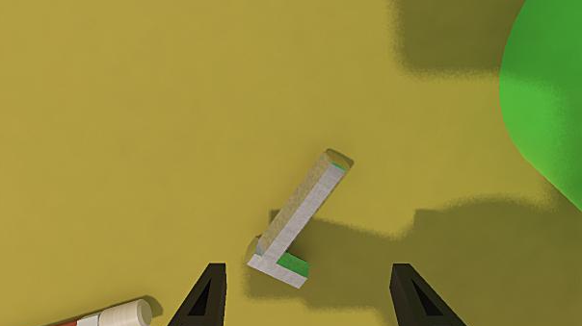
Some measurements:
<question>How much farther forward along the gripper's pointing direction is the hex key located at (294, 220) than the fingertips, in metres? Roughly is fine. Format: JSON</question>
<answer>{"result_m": 0.02}</answer>
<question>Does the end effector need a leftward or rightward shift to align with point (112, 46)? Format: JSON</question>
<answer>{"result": "left"}</answer>
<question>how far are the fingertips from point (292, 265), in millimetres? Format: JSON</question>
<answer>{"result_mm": 31}</answer>
